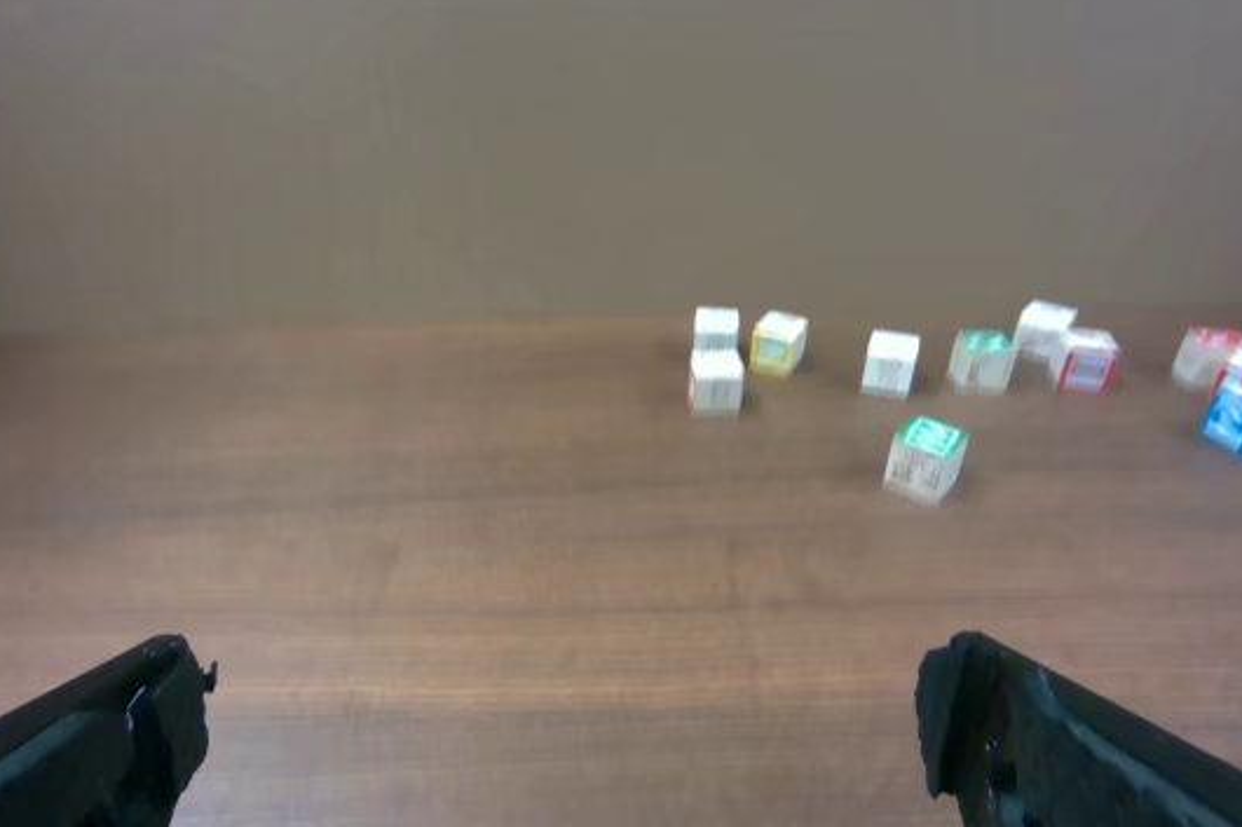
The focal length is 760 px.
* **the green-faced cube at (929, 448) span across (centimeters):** 4
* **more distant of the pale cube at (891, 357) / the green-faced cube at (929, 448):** pale cube
